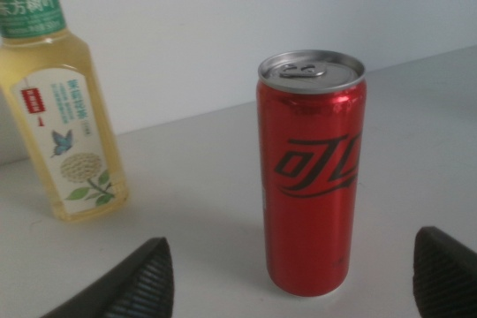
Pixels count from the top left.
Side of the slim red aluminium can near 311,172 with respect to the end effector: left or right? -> Right.
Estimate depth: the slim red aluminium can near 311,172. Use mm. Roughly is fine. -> The slim red aluminium can near 311,172 sits about 196 millimetres away.
